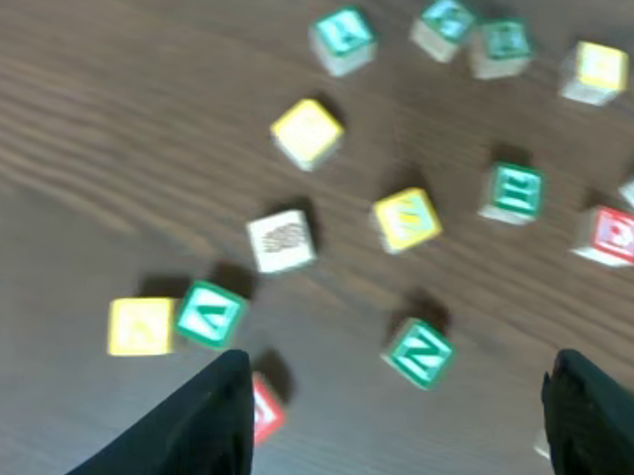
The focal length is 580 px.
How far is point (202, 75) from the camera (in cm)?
38.2
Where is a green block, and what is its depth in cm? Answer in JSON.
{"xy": [421, 354], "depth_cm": 33.0}
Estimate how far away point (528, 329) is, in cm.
37.1
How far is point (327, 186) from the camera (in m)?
0.376
